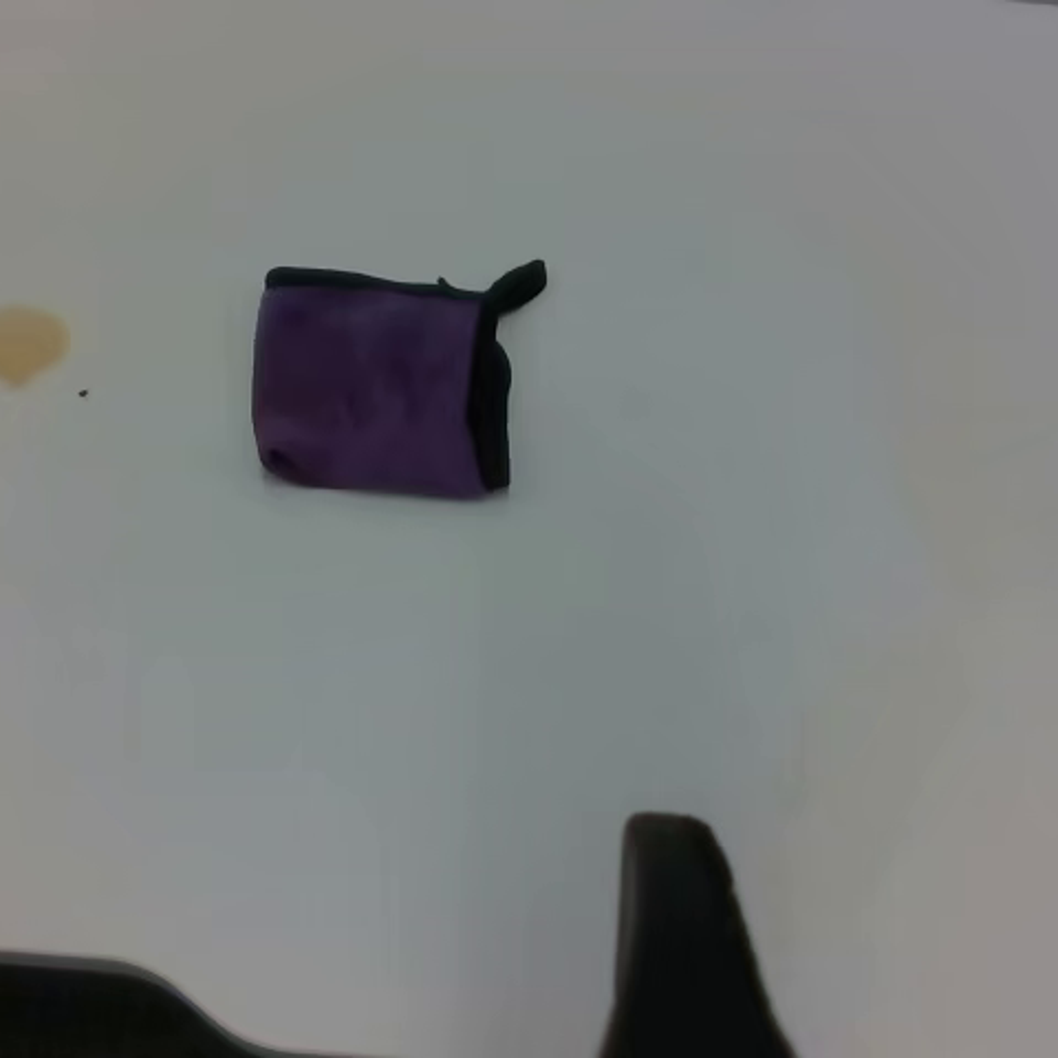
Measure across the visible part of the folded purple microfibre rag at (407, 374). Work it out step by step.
Actual size ≈ 11.0 cm
Opposite edges: (255, 366), (510, 380)
Size in pixels = sqrt((510 - 255)^2 + (380 - 366)^2) = 255 px
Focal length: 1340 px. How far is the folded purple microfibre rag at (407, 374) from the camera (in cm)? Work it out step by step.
Distance from the camera = focal length * actual size / size in pixels = 1340 * 11.0 / 255 = 57.8 cm
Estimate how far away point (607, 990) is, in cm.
46.6
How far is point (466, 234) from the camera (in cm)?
64.4
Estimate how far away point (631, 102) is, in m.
0.69
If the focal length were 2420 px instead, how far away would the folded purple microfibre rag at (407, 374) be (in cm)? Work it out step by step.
Distance from the camera = focal length * actual size / size in pixels = 2420 * 11.0 / 255 = 104.4 cm
